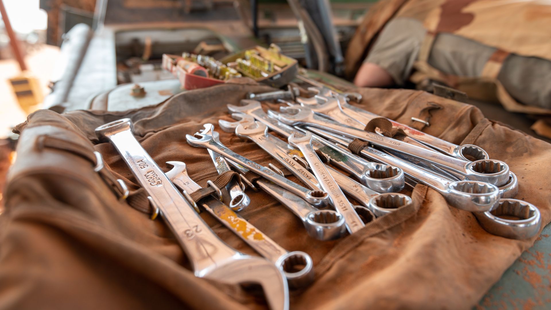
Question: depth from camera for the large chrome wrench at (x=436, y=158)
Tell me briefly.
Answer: Its depth is about 34.1 cm.

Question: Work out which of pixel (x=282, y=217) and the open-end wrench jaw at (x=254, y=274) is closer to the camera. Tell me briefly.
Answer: The open-end wrench jaw at (x=254, y=274), by the look of it.

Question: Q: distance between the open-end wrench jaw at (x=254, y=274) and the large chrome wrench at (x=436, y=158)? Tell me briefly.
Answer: Best guess: 19.7 cm.

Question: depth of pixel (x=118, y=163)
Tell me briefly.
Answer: 35.2 cm or so.

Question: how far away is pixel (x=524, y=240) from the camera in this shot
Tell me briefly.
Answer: Depth: 27.6 cm.

